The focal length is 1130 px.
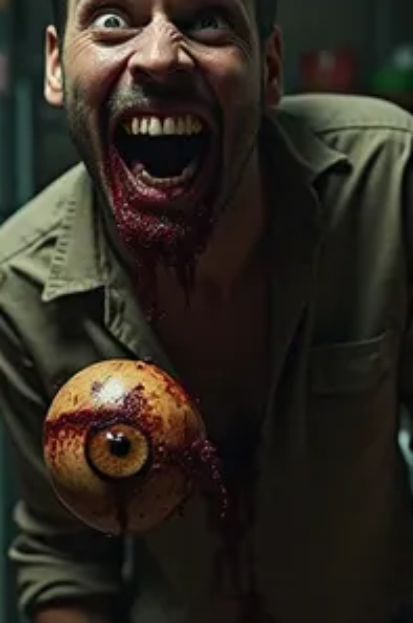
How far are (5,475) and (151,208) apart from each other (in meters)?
1.92

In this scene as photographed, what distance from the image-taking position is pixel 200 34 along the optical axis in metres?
0.37

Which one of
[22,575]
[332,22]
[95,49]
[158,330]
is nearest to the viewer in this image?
[95,49]

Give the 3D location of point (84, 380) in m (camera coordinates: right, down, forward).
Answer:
(-0.04, 0.02, 0.35)

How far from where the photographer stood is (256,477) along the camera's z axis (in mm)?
628

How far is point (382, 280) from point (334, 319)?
52 mm

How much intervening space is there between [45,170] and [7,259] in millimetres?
164

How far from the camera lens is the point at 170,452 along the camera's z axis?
345mm

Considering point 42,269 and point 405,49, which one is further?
point 405,49

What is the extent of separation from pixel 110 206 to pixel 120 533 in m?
0.11

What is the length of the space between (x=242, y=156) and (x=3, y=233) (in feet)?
1.12

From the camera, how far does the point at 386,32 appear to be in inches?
34.9

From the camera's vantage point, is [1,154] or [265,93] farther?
[1,154]

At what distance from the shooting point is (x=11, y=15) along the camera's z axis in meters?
1.30

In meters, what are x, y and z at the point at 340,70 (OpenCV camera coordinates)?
(0.07, -0.13, 0.61)

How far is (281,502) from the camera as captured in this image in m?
0.70

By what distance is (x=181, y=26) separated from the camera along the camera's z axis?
1.21 ft

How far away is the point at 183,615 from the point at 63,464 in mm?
505

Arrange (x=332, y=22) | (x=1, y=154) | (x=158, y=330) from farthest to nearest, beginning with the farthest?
(x=1, y=154)
(x=332, y=22)
(x=158, y=330)

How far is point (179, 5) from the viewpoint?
1.22 feet

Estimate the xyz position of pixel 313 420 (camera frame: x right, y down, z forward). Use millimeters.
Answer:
(65, 67, 691)

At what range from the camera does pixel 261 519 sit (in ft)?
2.25

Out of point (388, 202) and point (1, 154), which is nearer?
point (388, 202)
